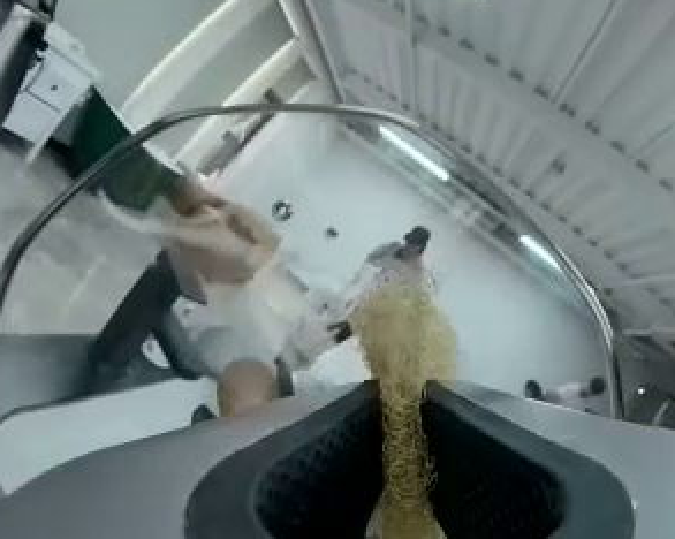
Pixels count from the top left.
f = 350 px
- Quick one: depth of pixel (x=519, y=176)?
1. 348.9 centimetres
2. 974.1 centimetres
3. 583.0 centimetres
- 1.
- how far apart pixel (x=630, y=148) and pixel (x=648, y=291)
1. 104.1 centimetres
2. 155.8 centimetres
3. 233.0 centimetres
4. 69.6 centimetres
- 3.
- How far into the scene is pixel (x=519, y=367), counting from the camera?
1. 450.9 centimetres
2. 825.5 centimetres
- 1.
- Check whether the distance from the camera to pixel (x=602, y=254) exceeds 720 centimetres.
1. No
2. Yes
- 1.
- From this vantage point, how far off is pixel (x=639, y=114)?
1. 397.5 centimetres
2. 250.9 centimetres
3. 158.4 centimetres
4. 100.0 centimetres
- 3.
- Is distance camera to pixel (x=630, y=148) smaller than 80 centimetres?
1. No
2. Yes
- 1.
